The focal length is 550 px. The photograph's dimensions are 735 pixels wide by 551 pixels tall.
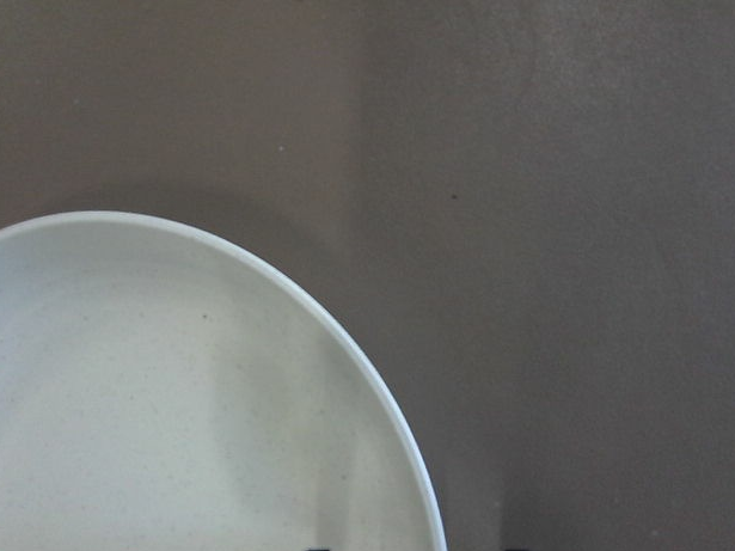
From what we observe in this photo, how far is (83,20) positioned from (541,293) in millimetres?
178

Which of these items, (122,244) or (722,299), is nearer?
(722,299)

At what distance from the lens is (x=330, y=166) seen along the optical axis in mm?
169

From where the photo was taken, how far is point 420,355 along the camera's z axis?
16.1 cm

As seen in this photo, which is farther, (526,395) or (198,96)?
(198,96)

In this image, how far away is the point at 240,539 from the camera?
169 millimetres

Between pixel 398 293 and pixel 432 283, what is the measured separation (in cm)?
1.0

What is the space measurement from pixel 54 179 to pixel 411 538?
0.539 ft

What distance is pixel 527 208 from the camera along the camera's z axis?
0.511 ft

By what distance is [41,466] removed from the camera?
7.32 inches

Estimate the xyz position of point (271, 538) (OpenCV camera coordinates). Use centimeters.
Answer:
(-2.9, 7.9, 16.7)

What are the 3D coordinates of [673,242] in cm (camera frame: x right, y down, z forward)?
(8.2, -0.9, 14.7)

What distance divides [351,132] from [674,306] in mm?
103

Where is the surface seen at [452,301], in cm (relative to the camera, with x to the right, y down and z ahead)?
(2.4, 0.8, 15.9)

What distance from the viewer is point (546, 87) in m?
0.156

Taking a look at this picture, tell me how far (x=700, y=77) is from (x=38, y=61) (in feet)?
0.693

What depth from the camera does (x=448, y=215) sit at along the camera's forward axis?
6.32 inches

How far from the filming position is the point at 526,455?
0.503ft

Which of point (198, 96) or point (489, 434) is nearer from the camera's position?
point (489, 434)

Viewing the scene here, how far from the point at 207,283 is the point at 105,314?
0.038 meters

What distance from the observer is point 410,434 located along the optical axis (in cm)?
15.9
